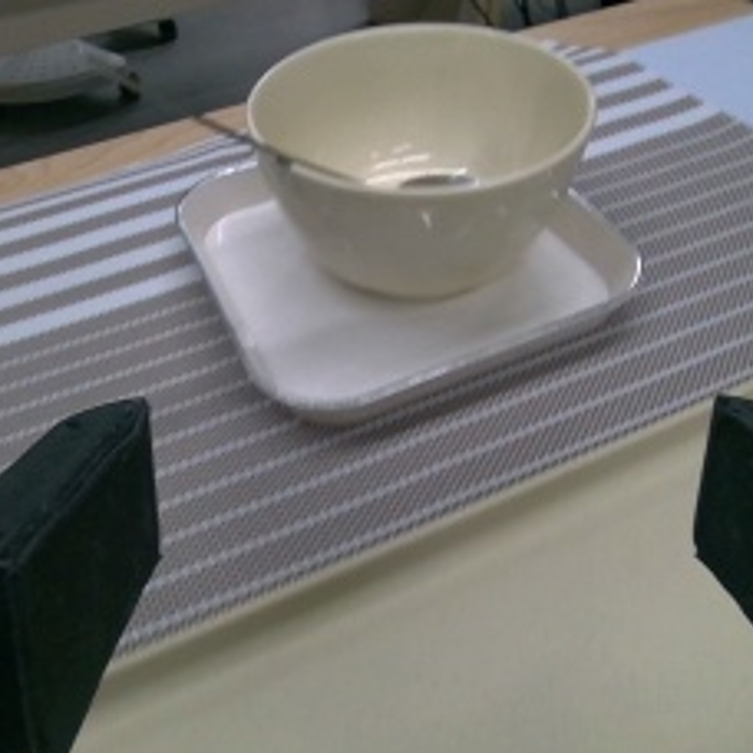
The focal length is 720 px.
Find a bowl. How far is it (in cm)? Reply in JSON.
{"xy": [401, 104], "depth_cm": 29.5}
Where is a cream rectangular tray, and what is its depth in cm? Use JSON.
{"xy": [526, 652], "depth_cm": 18.5}
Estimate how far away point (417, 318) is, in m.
0.269
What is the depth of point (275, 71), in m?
0.267
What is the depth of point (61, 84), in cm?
166.0
